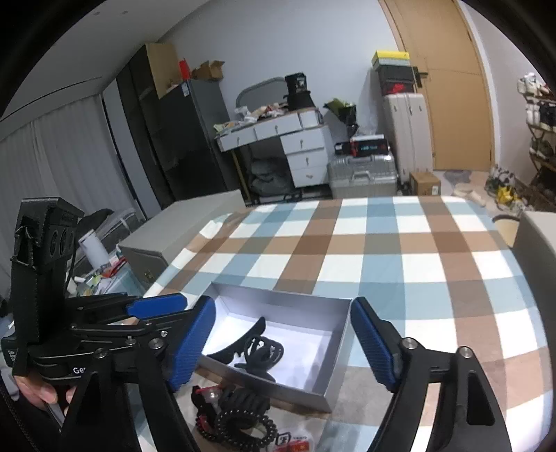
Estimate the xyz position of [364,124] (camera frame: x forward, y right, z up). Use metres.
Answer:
(1.665, 0.742, 1.082)

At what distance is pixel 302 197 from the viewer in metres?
1.843

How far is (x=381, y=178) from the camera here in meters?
1.260

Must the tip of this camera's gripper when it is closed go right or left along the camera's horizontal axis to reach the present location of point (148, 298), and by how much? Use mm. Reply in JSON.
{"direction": "left", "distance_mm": 123}

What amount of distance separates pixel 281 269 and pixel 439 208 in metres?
0.361

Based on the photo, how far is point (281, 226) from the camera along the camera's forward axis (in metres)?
0.491

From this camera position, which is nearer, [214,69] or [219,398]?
[219,398]

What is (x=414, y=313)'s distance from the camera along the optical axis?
0.210 m

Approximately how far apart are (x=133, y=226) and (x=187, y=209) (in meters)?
1.175

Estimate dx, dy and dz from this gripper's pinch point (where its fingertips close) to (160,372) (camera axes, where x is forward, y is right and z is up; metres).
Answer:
(-0.075, -0.043, -0.008)

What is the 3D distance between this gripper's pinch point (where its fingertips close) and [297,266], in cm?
22.5

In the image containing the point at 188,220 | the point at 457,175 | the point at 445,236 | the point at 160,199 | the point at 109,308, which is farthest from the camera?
the point at 160,199

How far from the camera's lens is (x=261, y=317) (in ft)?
0.861

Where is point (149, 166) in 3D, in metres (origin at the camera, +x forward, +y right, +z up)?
(2.261, -1.740, 0.971)

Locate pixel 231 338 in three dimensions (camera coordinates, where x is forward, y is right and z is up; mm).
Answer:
(255, -69, -127)

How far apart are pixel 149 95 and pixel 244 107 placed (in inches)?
50.63

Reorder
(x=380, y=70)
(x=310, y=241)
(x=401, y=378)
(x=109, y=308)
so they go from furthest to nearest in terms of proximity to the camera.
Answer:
(x=380, y=70)
(x=310, y=241)
(x=109, y=308)
(x=401, y=378)

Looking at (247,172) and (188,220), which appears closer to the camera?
(188,220)

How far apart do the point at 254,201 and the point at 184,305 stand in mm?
1988

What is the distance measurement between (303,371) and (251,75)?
7.770 ft

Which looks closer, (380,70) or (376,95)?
(380,70)

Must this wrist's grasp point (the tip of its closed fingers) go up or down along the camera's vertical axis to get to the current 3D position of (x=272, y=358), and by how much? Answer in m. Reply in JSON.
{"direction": "down", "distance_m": 0.088}

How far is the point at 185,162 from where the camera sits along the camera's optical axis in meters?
2.009

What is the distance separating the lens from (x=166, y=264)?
0.475 m

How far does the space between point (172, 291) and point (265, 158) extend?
193.4 cm

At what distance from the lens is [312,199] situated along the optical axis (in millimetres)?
1765

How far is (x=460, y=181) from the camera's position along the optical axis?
1.323m
